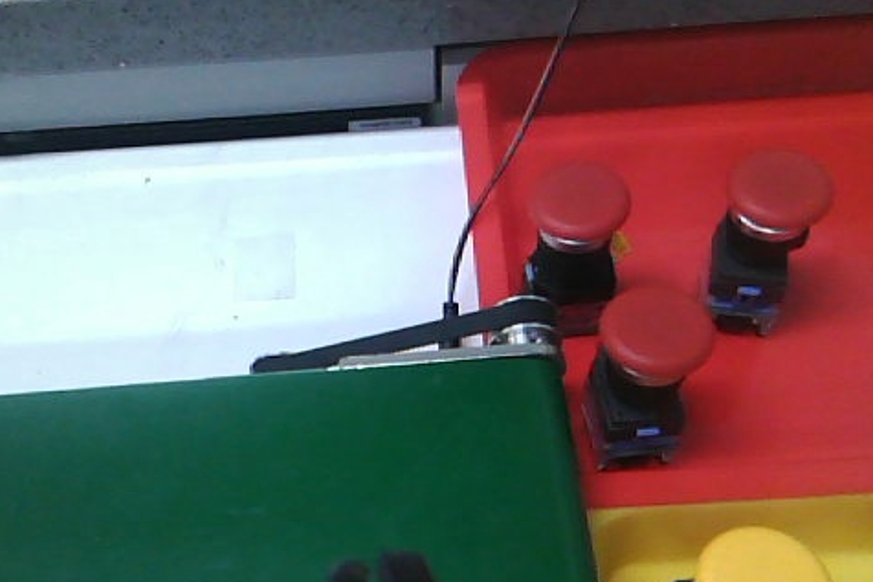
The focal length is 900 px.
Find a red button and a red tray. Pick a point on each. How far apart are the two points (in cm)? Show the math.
Red button: pixel (657, 331), depth ≈ 30.6 cm
Red tray: pixel (840, 402), depth ≈ 37.1 cm
Gap in the image plane ≈ 9.8 cm
Depth gap = 37.1 - 30.6 = 6.5 cm
Straight-line distance = sqrt(gap in the image plane^2 + depth gap^2) = sqrt(9.8^2 + 6.5^2) = 11.8 cm
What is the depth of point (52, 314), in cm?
43.3
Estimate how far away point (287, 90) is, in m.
0.469
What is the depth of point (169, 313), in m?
0.428
